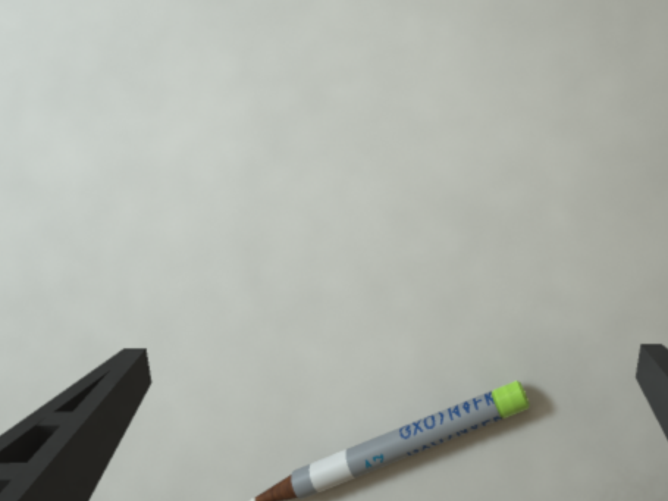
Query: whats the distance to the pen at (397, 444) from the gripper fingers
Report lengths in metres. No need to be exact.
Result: Roughly 0.10 m
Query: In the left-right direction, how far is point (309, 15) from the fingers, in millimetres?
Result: Left: 39 mm
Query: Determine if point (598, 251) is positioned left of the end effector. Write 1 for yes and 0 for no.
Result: 0
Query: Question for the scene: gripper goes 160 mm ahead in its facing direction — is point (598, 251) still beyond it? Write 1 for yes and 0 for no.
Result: 0
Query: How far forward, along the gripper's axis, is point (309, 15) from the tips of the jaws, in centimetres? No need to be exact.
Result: Roughly 17 cm
